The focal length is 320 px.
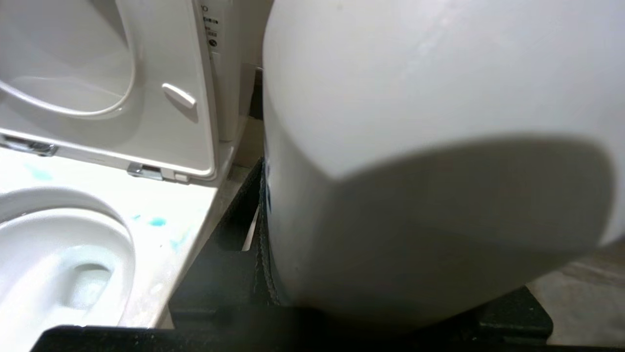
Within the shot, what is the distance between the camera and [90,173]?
19.78 inches

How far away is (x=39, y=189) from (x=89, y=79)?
0.211 m

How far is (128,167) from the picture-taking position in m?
0.505

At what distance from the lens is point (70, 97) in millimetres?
421

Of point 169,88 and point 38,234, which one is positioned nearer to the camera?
point 169,88

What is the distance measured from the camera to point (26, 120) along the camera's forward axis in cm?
44.0

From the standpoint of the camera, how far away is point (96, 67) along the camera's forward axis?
0.391m

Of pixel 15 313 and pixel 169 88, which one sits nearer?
pixel 169 88

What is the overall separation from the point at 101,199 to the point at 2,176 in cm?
14.6

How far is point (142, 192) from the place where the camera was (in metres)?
0.507

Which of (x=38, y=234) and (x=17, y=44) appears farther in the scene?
(x=38, y=234)

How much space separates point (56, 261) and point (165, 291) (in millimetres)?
287

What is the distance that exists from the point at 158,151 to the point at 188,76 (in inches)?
6.01

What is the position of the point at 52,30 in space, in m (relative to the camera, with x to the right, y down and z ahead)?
(-0.302, -0.169, 0.361)

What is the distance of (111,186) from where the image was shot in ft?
1.642

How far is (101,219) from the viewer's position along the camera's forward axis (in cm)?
53.5

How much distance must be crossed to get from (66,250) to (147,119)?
0.345 m

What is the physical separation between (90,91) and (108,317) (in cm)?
38.9

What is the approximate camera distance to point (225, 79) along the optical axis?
0.421 m

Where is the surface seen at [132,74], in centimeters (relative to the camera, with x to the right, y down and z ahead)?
(-21.4, -12.1, 36.8)

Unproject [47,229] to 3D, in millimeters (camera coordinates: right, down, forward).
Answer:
(-454, 91, 530)
